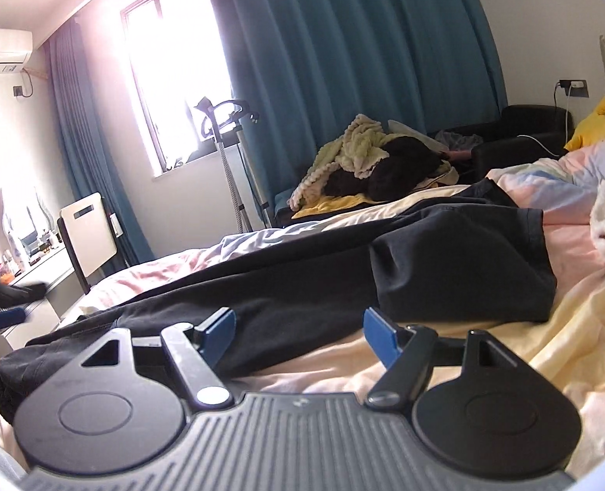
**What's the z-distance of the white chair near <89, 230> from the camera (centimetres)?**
~110.2 cm

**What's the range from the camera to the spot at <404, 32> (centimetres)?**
~124.7 cm

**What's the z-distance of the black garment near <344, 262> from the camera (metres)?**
~0.399 m

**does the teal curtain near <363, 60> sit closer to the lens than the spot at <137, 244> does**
yes

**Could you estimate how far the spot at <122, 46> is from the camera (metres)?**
~1.338 m

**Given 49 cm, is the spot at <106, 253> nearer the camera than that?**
no

